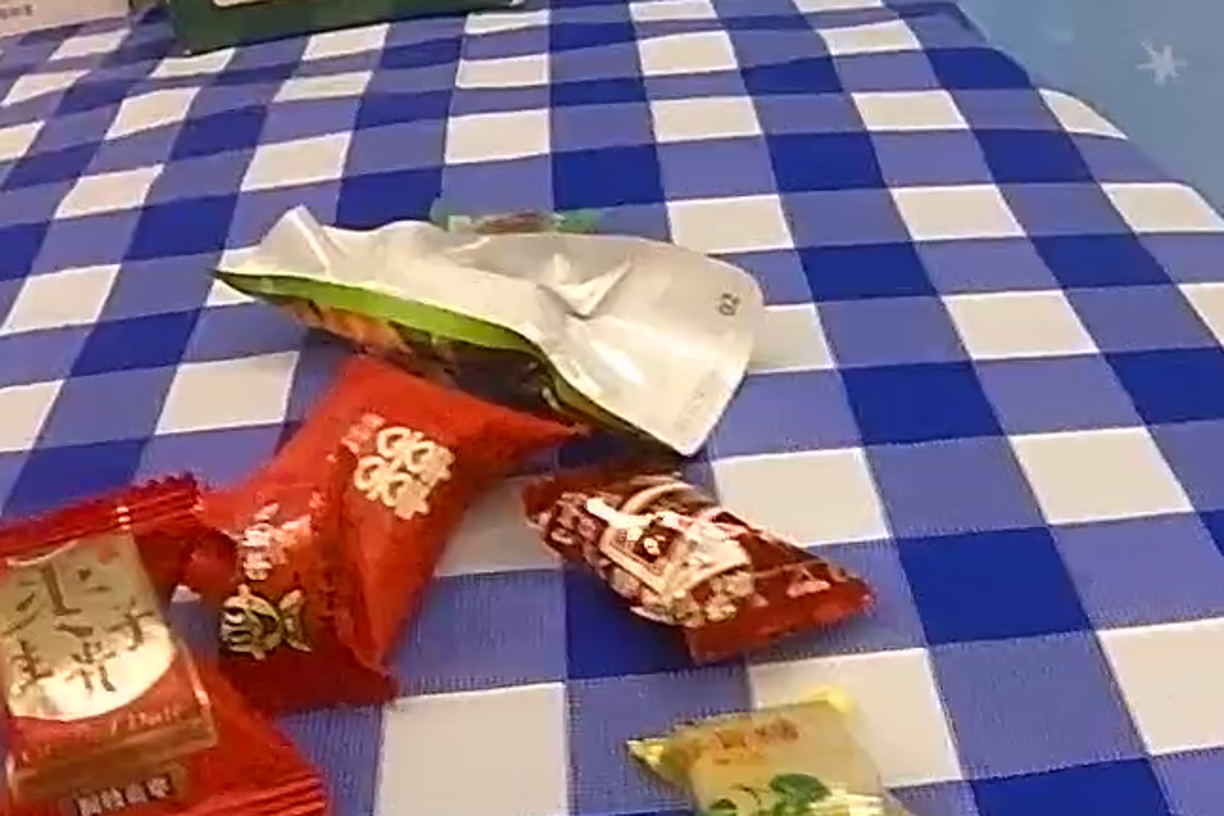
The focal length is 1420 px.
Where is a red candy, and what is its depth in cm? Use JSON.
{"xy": [733, 588], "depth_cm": 21.4}
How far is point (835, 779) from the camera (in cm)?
18.5
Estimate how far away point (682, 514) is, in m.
0.223
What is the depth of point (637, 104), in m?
0.384
